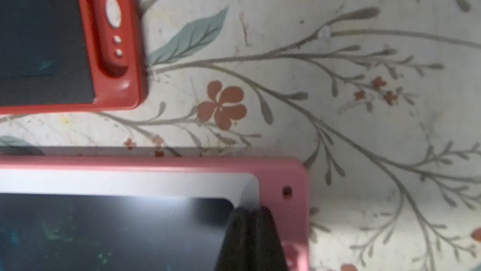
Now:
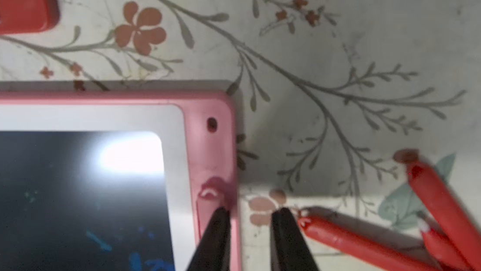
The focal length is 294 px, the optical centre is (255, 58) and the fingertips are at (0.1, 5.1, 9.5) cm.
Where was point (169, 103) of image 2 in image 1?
[245, 172]
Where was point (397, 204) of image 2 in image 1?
out of view
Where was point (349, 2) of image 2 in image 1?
[427, 83]
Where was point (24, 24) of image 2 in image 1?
[117, 102]
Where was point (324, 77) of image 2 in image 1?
[401, 154]
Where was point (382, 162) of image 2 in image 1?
[460, 240]
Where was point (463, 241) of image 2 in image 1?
out of view
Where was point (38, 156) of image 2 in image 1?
[114, 219]
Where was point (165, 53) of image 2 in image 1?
[244, 128]
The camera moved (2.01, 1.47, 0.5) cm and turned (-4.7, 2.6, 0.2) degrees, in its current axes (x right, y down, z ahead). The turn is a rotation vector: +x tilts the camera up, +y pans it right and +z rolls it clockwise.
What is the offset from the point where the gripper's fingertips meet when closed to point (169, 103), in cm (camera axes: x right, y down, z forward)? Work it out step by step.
Match in image 1: (245, 172)
Lens distortion: small
With the camera's turn undone = (245, 172) rotated by (4.7, -2.6, -0.2) degrees = (232, 145)
Disparity in x = 232 − 169 = 63 px
Pixels from centre = 232 − 255 = -23 px
Depth = (focal length × move right − pixels from centre × move ahead) ÷ disparity = (294 × 2.01 − (-23) × 0.5) ÷ 63 = (590.94 − (-11.5)) ÷ 63 = 602.44 ÷ 63 = 9.6 cm
Right of the camera = (x − centre x) × depth ÷ focal length = (169 − 255) × 9.6 ÷ 294 = -2.8 cm
Down from the camera = (y − centre y) × depth ÷ focal length = (103 − 58) × 9.6 ÷ 294 = 1.5 cm
Offset = (right, down, depth) − fingertips = (-2.8, 1.5, 9.6) − (0.1, 5.1, 9.5) = (-2.9, -3.6, 0.1) cm
Would the fingertips close on that exact spot? no
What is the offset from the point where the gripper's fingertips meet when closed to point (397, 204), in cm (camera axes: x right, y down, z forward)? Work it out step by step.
Match in image 1: out of view, so can't triangulate
Depth ≈ 10.3 cm
Right of the camera ≈ 5.0 cm
Down from the camera ≈ 4.8 cm
Offset = (right, down, depth) − fingertips = (5.0, 4.8, 10.3) − (0.1, 5.1, 9.5) = (4.9, -0.3, 0.8) cm
Would the fingertips close on that exact spot? maybe
